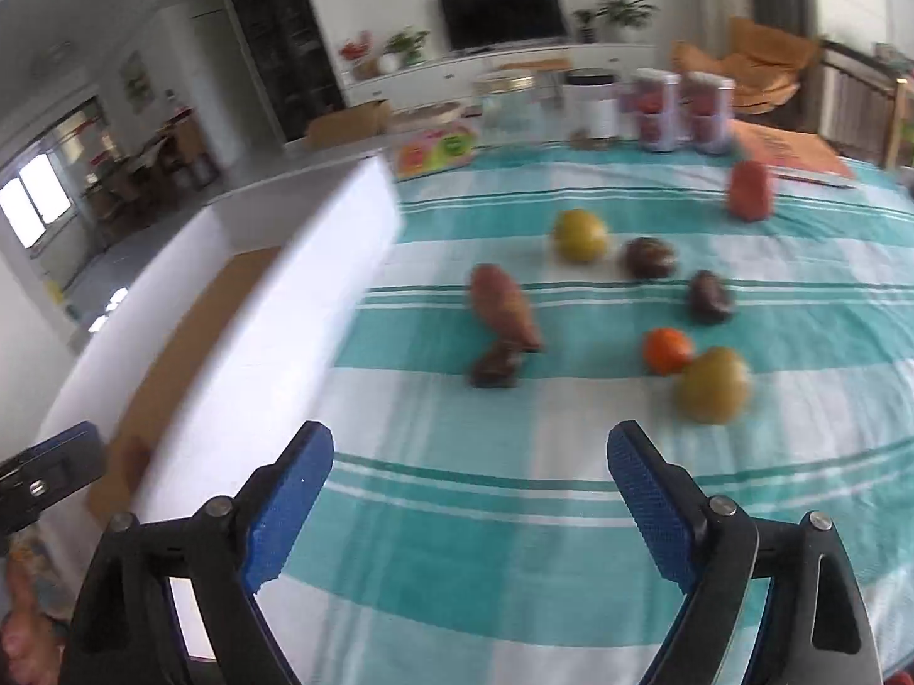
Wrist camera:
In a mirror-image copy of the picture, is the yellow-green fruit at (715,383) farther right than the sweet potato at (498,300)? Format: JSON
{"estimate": "no"}
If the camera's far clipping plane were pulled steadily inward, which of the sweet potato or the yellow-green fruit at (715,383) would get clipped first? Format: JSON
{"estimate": "the sweet potato"}
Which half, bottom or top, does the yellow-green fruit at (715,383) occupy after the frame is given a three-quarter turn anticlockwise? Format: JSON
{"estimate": "bottom"}
